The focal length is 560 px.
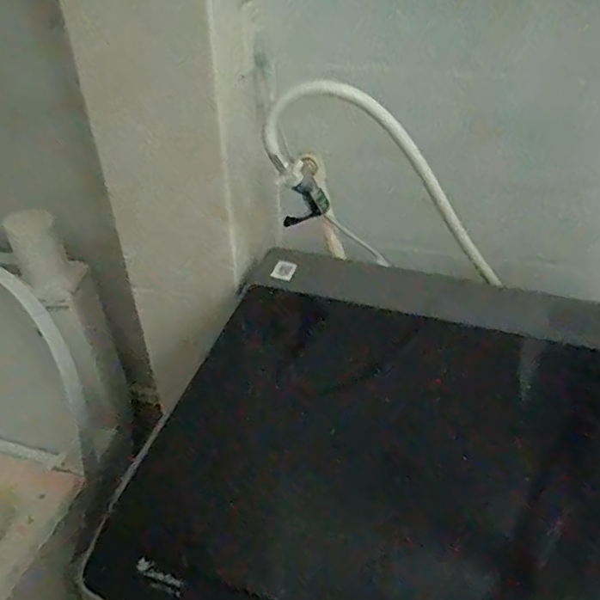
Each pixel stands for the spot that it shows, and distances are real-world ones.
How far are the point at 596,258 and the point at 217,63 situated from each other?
0.64m

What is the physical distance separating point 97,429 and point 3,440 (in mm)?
226

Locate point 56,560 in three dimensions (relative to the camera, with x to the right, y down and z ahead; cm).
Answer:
(-55.8, 59.6, 127.2)

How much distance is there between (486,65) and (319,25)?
9.92 inches

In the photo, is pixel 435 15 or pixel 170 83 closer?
pixel 170 83

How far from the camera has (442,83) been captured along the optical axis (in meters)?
0.84

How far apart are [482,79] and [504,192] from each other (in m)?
0.18

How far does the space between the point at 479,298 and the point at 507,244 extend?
0.17m

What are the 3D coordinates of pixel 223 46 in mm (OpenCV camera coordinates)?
(-92, -301, 660)

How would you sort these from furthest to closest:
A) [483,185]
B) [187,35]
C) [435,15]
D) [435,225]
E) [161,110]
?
[435,225], [483,185], [435,15], [161,110], [187,35]

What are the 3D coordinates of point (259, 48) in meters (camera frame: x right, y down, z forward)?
(-0.054, -0.333, 0.734)

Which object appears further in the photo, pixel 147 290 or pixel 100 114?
pixel 147 290

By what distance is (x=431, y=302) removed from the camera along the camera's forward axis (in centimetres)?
80.9

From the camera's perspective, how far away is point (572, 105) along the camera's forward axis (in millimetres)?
809

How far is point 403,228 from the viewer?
1.01 meters

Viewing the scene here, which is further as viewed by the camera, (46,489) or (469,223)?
(46,489)

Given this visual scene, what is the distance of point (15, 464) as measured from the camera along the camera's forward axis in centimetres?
114.6

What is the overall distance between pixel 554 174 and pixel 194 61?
560 millimetres

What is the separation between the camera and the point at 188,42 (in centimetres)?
65.7

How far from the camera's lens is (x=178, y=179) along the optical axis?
2.489ft

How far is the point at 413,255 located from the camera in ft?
3.37

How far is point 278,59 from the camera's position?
0.78 m

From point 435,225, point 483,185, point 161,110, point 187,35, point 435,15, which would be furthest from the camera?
point 435,225
